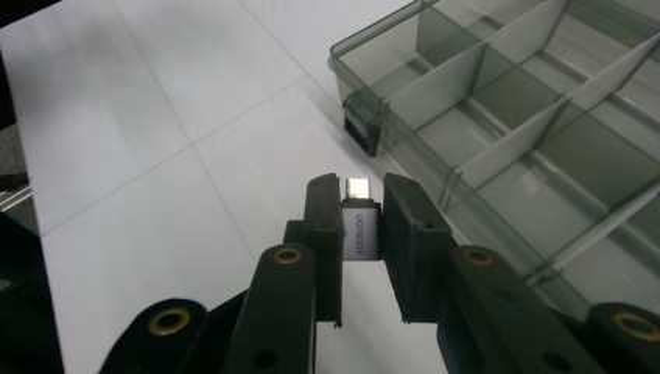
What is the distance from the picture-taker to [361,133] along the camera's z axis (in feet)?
0.59

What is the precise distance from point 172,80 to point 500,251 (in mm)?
247

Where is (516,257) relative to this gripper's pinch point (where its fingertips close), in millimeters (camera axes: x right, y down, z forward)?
(61, 20, 14)

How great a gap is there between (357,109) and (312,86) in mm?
69

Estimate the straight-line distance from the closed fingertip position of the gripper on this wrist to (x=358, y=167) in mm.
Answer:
86

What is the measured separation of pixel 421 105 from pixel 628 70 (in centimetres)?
10.3

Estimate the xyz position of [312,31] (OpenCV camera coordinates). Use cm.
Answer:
(-1.3, -11.7, 25.6)

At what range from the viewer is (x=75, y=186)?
0.730 feet

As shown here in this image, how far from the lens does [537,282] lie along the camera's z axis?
12.0 cm

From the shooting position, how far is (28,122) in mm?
257

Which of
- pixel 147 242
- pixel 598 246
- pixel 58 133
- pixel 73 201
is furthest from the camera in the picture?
pixel 58 133

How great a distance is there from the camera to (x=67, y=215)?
0.21 metres

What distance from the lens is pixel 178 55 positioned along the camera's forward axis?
267 millimetres

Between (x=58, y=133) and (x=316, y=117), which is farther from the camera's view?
(x=58, y=133)

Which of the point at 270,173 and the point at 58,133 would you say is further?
the point at 58,133

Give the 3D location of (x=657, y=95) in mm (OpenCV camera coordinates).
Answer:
(181, -50, 186)

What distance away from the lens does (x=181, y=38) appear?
276mm

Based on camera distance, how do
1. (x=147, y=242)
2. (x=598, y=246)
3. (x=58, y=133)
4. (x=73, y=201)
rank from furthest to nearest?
(x=58, y=133), (x=73, y=201), (x=147, y=242), (x=598, y=246)

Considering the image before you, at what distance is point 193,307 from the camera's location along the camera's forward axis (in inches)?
2.41

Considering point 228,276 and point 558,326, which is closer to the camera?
point 558,326

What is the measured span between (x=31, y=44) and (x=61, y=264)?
229 mm

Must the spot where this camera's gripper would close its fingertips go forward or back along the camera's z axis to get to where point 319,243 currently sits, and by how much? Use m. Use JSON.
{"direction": "back", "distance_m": 0.036}

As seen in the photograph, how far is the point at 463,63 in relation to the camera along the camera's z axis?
173 millimetres

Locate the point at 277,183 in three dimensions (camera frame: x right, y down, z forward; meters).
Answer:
(-0.030, -0.002, 0.200)

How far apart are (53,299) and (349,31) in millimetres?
253

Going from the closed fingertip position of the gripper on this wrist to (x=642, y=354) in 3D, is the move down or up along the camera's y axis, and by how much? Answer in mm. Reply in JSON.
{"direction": "down", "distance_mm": 18}

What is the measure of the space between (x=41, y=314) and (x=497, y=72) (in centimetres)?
31.7
